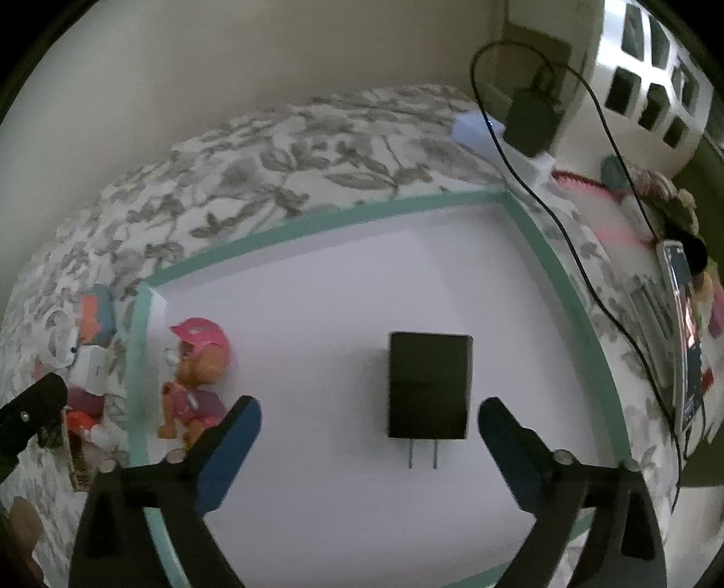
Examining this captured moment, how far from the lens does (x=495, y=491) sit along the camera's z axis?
12.4cm

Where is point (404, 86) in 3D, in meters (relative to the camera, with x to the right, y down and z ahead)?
(0.064, -0.394, 0.347)

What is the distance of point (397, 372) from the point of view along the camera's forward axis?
0.419ft

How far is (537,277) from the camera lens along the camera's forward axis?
0.175 m

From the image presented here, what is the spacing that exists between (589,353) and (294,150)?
1.065 ft

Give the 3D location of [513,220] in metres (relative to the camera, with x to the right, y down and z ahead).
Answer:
(0.114, -0.076, 0.185)

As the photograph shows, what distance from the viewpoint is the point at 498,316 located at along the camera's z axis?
168 mm

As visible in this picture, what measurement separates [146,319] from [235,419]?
0.147m

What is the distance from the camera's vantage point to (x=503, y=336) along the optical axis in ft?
0.532

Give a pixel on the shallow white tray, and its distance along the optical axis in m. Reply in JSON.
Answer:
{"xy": [344, 253], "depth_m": 0.192}

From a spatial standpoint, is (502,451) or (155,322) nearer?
(502,451)

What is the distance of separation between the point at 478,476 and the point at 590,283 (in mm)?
175

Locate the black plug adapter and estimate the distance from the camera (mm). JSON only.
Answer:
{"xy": [427, 384], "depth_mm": 125}

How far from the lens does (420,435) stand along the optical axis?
0.389 ft

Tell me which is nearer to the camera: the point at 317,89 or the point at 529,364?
the point at 529,364

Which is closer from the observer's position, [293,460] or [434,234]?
[293,460]

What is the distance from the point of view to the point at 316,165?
9.66 inches

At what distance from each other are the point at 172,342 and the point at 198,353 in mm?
67

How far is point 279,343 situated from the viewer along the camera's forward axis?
0.550 feet
